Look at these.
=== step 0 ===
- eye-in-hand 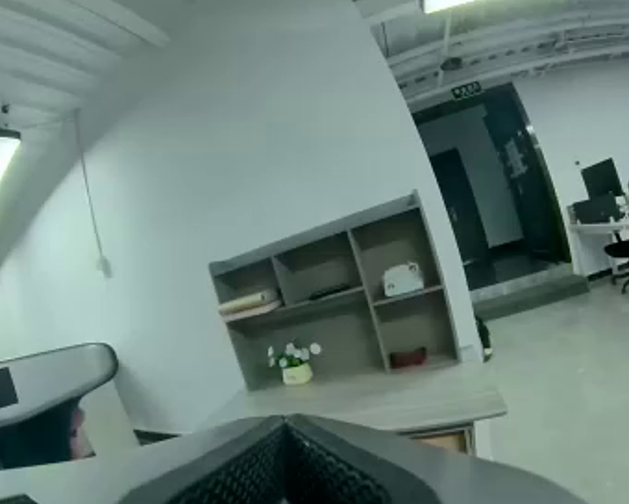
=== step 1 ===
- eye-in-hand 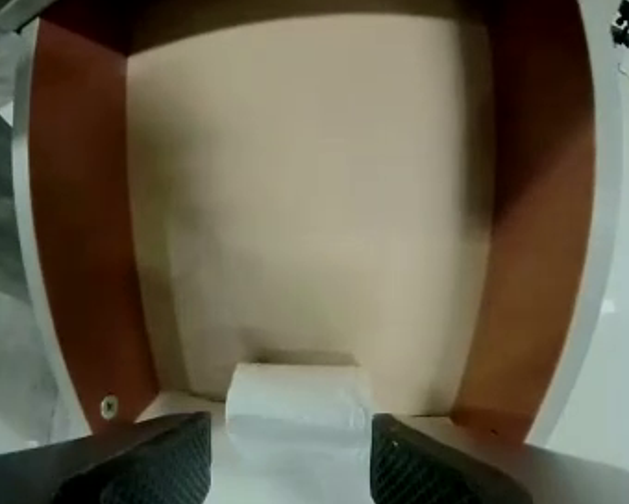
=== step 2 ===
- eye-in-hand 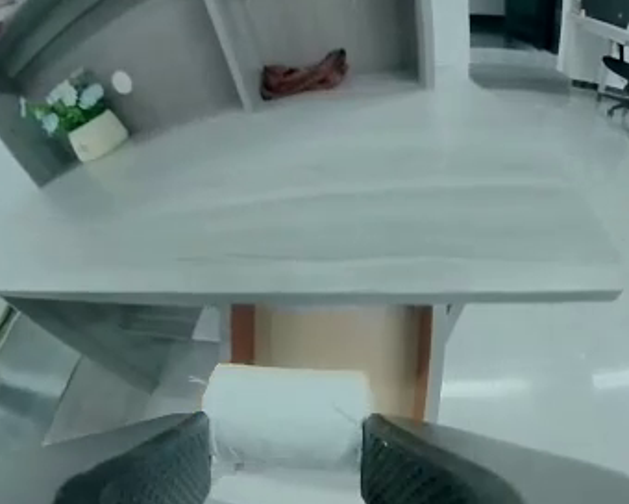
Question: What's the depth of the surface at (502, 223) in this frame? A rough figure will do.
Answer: Approx. 18 centimeters.

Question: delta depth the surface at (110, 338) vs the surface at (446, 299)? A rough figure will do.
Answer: Approx. 60 centimeters.

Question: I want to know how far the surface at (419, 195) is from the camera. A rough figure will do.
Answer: Approx. 21 centimeters.

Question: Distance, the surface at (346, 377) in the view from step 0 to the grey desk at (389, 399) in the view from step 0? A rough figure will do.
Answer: Approx. 28 centimeters.

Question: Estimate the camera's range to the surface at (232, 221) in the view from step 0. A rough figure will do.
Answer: Approx. 124 centimeters.

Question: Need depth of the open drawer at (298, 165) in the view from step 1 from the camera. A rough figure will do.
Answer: Approx. 11 centimeters.

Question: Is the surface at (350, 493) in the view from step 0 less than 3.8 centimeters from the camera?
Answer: No.

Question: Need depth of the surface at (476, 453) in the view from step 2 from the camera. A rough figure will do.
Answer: Approx. 6 centimeters.

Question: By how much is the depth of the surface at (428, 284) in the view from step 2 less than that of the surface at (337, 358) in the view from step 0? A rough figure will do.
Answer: 96 centimeters.

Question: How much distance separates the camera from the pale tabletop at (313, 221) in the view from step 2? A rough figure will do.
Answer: Approx. 21 centimeters.

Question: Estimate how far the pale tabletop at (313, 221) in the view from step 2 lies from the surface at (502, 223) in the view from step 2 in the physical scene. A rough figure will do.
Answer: Approx. 14 centimeters.

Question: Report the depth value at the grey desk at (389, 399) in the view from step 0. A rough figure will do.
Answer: Approx. 78 centimeters.

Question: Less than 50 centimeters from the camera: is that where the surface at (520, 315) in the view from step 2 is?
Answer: No.

